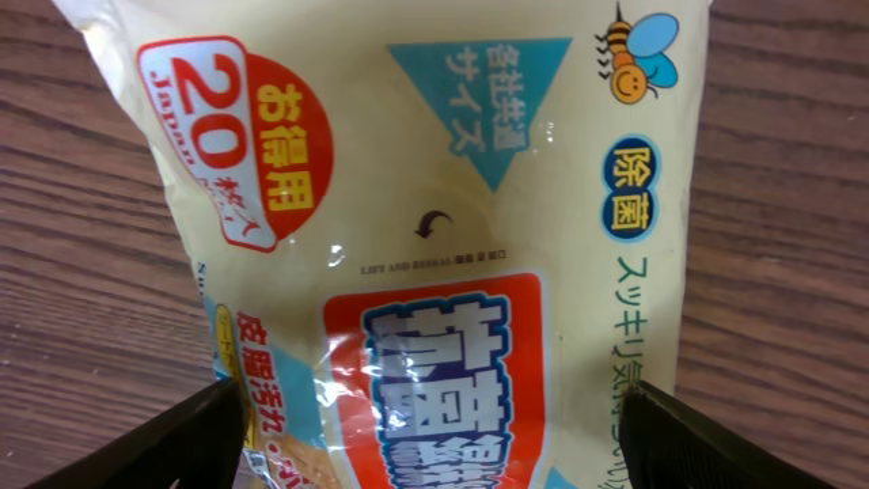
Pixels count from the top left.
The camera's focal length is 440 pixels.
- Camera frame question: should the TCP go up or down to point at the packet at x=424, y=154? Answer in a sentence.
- Per the wrist feed, pointing the jaws at the packet at x=424, y=154 needs a move up.
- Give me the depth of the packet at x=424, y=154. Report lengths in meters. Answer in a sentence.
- The packet at x=424, y=154 appears at a camera distance of 0.080 m.
